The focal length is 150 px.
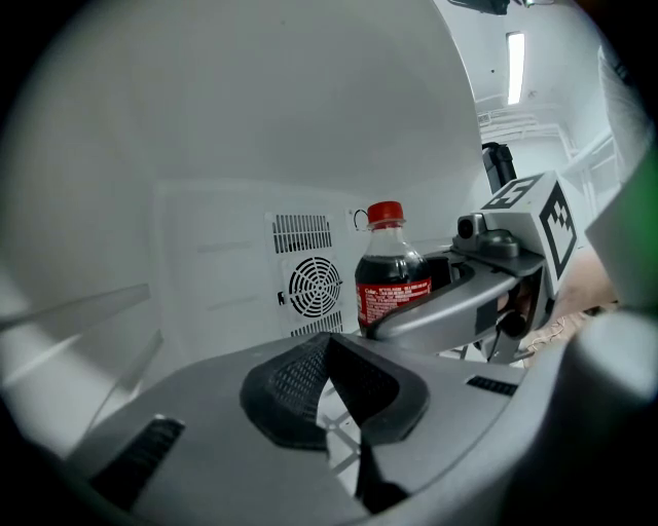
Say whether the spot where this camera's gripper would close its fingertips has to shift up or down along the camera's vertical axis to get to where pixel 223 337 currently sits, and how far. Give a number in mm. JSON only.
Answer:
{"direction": "down", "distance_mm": 23}

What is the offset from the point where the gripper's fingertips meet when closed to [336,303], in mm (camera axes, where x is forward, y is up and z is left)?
(114, -8, -1)

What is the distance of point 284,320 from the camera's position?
17.2 centimetres

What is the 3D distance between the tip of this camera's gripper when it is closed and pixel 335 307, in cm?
11.3

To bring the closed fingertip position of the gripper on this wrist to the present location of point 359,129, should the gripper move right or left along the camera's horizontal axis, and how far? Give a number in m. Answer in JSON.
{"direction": "right", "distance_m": 0.020}

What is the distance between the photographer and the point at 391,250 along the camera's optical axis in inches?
4.33

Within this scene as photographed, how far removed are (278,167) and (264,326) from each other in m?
0.178

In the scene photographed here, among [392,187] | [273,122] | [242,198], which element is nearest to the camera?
[273,122]

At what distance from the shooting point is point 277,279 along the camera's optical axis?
0.170 meters

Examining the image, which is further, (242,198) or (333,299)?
(333,299)

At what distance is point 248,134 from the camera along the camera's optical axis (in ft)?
0.341

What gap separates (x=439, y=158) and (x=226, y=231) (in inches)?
11.11

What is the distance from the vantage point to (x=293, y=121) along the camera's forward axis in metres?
0.105

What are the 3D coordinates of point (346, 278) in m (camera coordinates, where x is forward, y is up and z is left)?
(0.240, -0.026, -0.025)

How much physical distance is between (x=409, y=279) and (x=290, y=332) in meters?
0.148

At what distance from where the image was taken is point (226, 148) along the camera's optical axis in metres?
0.108

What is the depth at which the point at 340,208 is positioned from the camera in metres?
0.240

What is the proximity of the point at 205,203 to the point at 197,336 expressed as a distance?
0.130m

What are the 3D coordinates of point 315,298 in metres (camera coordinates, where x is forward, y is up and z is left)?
(0.197, -0.047, 0.020)

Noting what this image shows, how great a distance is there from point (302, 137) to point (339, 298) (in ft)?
0.681

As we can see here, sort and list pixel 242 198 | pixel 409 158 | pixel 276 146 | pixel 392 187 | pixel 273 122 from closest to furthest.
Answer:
1. pixel 273 122
2. pixel 276 146
3. pixel 242 198
4. pixel 409 158
5. pixel 392 187

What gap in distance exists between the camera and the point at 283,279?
0.174 metres

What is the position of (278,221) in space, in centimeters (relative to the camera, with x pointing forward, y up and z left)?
(17.5, 4.9, 6.2)

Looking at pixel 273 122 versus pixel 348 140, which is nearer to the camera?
pixel 273 122

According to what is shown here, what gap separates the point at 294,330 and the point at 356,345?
0.378 ft

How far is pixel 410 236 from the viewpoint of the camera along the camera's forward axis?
0.258m

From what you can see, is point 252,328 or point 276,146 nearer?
point 276,146
